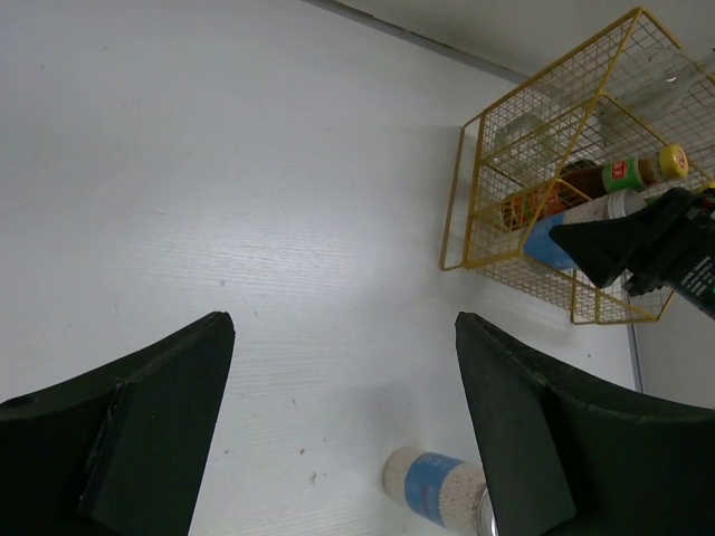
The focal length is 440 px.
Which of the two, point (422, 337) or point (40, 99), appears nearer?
point (40, 99)

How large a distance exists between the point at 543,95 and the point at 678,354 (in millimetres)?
494

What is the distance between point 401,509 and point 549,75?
1.642 ft

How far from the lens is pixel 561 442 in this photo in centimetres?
7.3

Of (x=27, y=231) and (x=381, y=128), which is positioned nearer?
(x=27, y=231)

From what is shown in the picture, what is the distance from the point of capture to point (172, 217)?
0.386m

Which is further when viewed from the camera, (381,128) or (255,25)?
(381,128)

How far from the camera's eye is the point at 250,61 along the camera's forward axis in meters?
0.451

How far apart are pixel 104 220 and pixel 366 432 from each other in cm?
31.1

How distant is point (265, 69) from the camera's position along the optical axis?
1.503ft

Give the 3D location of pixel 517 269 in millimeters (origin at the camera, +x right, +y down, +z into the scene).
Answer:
(213, -6, 591)

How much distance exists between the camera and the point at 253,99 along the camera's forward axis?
1.458ft

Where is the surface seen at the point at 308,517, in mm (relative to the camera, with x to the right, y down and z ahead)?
(-48, 223, 398)

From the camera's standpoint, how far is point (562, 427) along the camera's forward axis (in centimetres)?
7.2

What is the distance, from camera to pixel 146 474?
89 mm

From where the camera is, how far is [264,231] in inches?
16.76

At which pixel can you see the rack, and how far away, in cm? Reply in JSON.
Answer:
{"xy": [525, 166], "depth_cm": 55.0}

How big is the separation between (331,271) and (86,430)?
38.6 centimetres
